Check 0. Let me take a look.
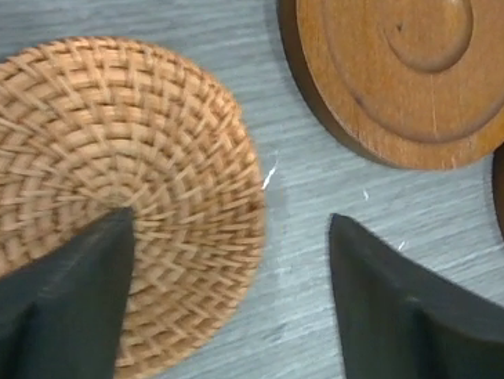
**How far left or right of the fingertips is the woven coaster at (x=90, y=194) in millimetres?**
left 38

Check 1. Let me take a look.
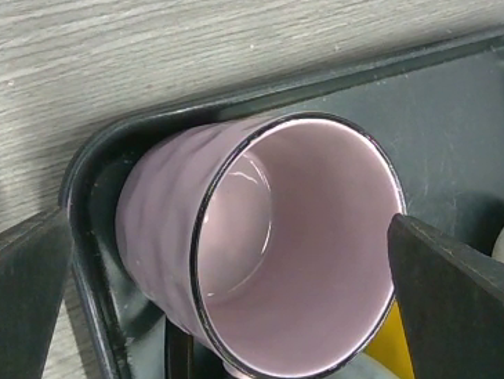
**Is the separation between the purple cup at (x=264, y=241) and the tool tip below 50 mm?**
No.

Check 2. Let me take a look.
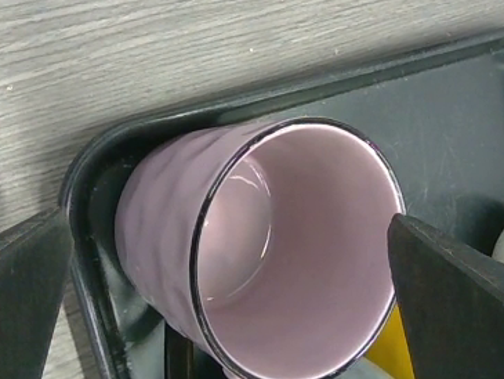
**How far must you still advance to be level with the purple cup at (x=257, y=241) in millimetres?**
53

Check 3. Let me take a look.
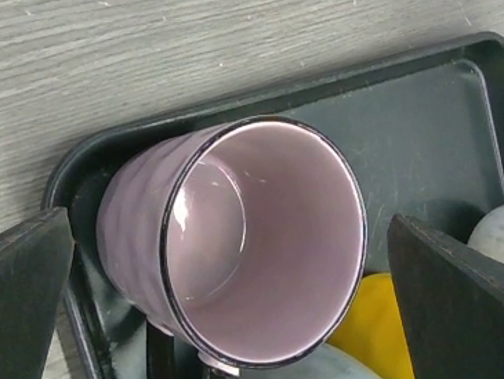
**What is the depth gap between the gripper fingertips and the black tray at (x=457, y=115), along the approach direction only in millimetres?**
183

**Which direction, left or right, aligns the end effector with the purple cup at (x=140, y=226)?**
left

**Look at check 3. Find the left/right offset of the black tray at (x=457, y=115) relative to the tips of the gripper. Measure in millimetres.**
right 156

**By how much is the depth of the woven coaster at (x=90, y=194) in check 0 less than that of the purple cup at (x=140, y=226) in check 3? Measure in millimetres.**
38

